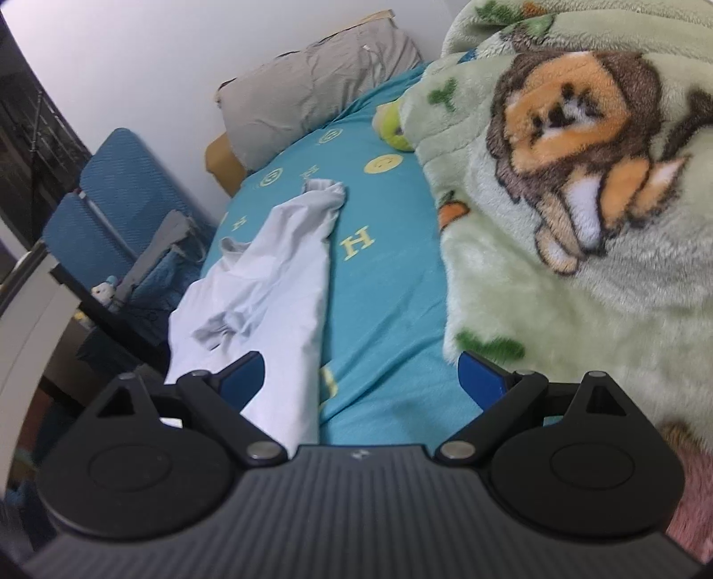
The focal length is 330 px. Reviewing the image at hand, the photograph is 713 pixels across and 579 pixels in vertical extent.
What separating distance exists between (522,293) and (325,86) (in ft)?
3.048

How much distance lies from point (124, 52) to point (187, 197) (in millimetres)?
717

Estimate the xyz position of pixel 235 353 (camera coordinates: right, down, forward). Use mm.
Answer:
(-160, 96, 387)

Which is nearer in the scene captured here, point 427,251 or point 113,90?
point 427,251

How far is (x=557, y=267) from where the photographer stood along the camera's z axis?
0.698 feet

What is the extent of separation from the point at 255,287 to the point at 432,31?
3.961 feet

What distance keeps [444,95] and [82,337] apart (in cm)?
147.8

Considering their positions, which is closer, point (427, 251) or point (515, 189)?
point (515, 189)

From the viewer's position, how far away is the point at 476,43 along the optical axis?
11.82 inches

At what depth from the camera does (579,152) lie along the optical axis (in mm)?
165

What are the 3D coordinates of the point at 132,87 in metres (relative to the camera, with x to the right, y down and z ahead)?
(-0.913, -0.751, 0.918)

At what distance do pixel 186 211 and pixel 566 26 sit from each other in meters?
1.365

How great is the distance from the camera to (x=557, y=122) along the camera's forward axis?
0.591ft

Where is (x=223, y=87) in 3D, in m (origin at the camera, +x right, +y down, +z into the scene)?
(-0.488, -0.667, 0.956)

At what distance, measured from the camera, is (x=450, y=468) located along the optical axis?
0.053 metres

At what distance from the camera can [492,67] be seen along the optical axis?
0.793 ft

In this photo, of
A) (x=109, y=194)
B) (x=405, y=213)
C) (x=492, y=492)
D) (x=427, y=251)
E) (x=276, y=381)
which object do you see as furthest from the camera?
(x=109, y=194)

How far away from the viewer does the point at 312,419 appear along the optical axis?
0.841 feet

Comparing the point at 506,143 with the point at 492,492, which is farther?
the point at 506,143

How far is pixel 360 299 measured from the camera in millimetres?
343

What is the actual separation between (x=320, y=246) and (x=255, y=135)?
0.747 meters

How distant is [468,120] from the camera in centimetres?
28.9

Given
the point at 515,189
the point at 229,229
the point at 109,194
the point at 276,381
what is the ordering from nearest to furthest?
the point at 515,189, the point at 276,381, the point at 229,229, the point at 109,194
